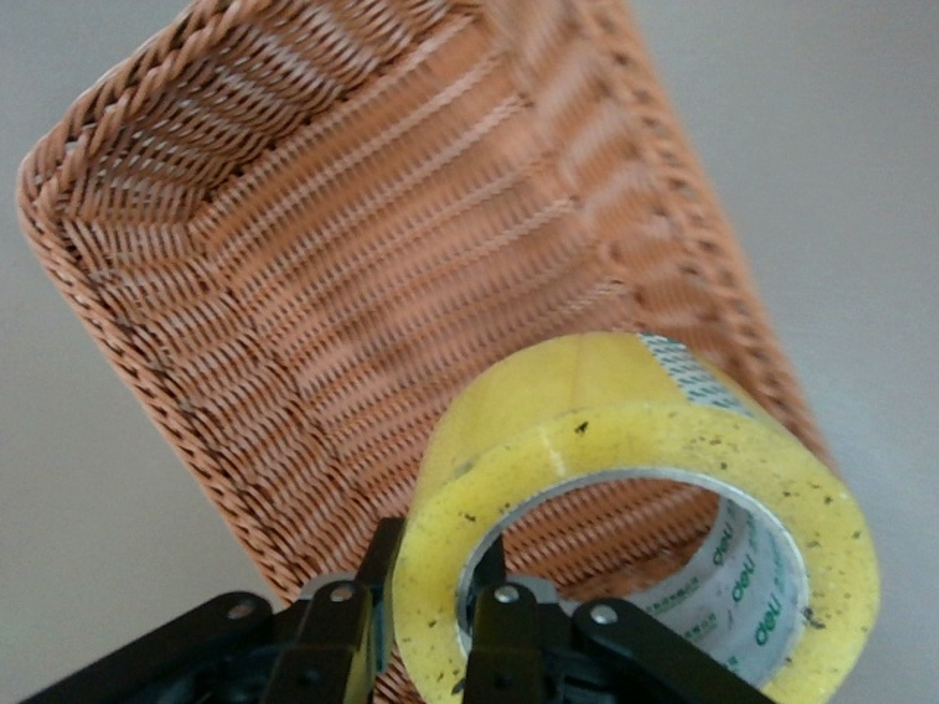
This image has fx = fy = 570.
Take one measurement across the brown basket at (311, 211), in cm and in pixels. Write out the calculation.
Physical span ~ 25.4 cm
Edge pixels: (97, 340), (701, 173)
Span in the image = sqrt((701 - 97)**2 + (340 - 173)**2) = 627 px
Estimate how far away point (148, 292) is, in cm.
26.2
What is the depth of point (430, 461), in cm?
14.7
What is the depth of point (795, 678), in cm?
13.2
